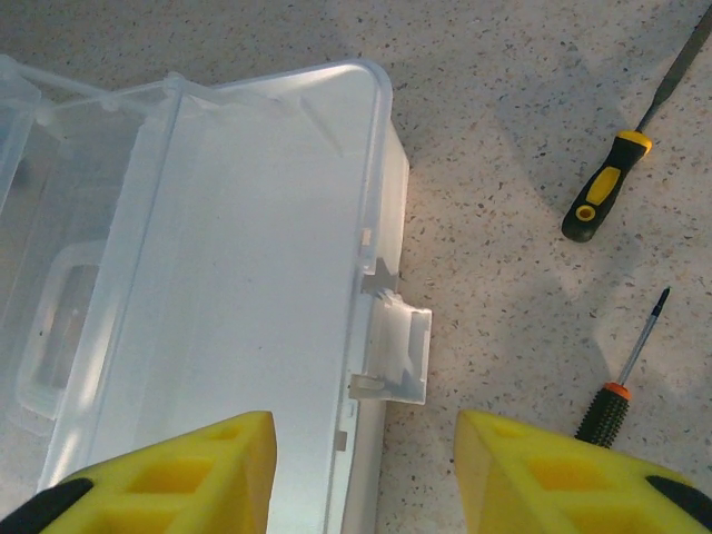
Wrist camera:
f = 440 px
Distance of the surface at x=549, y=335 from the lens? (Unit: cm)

20.9 cm

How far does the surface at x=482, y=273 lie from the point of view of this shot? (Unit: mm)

229 mm

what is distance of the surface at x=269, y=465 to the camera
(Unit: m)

0.088 m

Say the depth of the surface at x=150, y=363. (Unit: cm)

29.1 cm

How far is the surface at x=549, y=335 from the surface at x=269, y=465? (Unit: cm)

16.4 cm

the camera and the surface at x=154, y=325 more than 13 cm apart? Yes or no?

Yes

